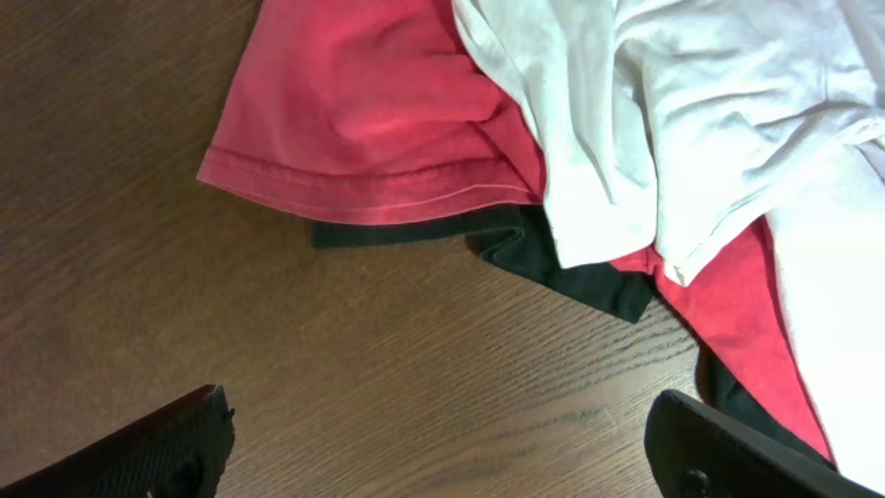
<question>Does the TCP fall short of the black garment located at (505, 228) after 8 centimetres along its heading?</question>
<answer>Yes</answer>
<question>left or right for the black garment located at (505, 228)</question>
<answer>Right</answer>
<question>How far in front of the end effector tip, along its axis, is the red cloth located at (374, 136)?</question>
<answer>12.6 centimetres</answer>
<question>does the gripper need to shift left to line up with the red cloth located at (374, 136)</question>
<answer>Yes</answer>
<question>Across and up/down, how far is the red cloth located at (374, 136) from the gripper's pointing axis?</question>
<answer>Left 2.9 centimetres, then up 3.4 centimetres</answer>
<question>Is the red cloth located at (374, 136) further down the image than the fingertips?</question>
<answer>No</answer>
